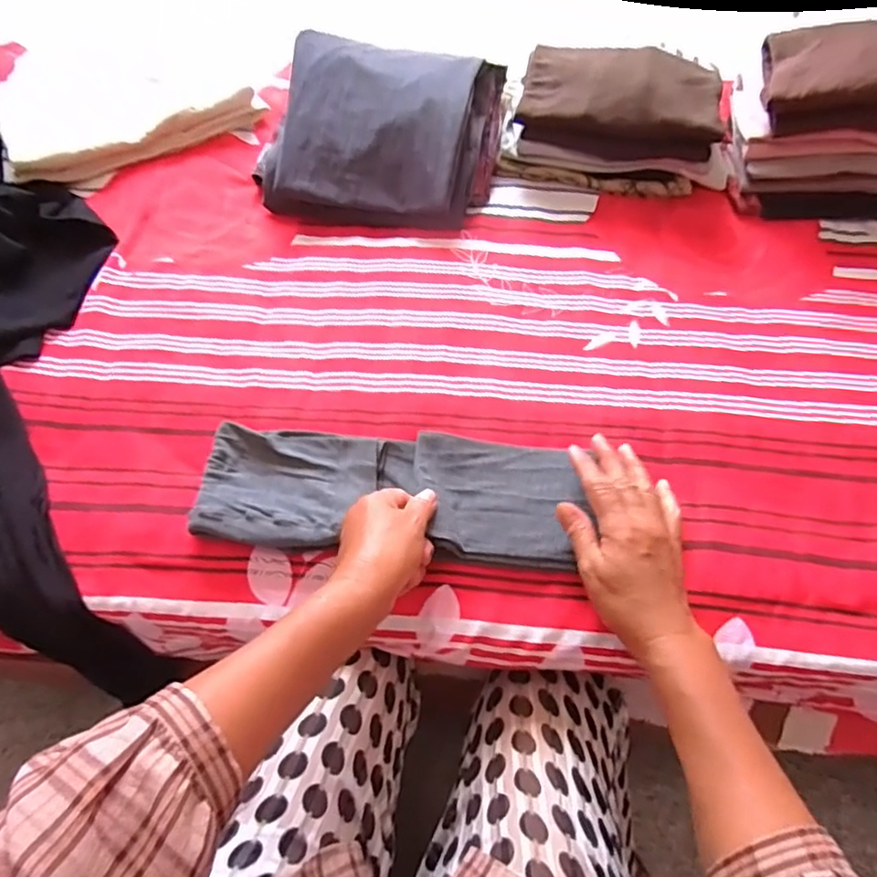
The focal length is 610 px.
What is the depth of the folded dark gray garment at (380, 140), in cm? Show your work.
Edge pixels: (261, 157), (488, 196)
Actual size ≈ 27.5 cm
Size in pixels = √((488 - 261)² + (196 - 157)²) = 230 px
Depth = focal length × actual size / size in pixels = 610 × 27.5 / 230 = 72.9 cm
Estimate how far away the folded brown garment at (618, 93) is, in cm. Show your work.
Edge pixels: (523, 83), (720, 99)
Actual size ≈ 23.2 cm
Size in pixels = √((720 - 523)² + (99 - 83)²) = 198 px
Depth = focal length × actual size / size in pixels = 610 × 23.2 / 198 = 71.5 cm
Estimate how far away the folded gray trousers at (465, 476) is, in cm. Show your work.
Edge pixels: (202, 479), (588, 507)
Actual size ≈ 33.5 cm
Size in pixels = √((588 - 202)² + (507 - 479)²) = 387 px
Depth = focal length × actual size / size in pixels = 610 × 33.5 / 387 = 52.8 cm
